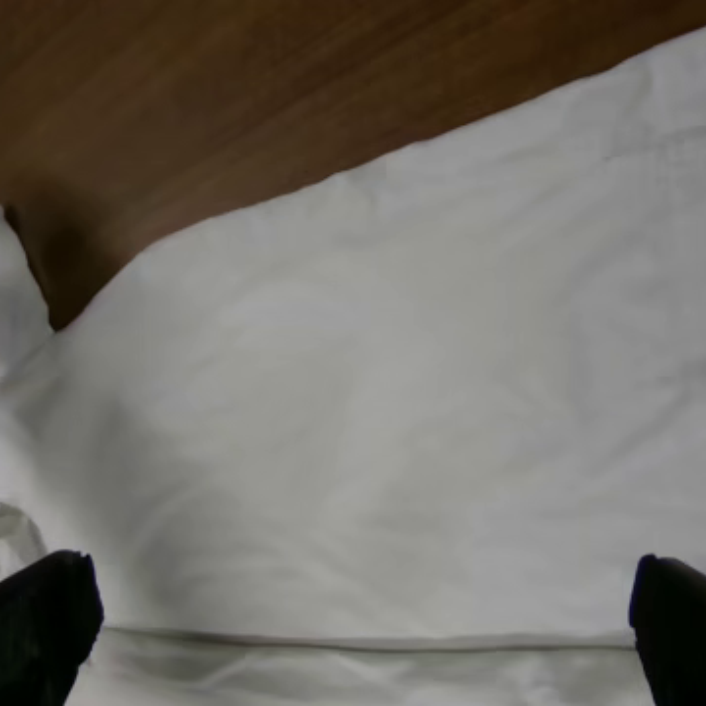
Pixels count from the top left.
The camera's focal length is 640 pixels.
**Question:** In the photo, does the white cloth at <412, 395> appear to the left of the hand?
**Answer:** no

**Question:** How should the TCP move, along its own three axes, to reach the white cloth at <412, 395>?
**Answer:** right by 22 millimeters; down by 79 millimeters; forward by 205 millimeters

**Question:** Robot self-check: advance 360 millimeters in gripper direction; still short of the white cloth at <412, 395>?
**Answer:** no

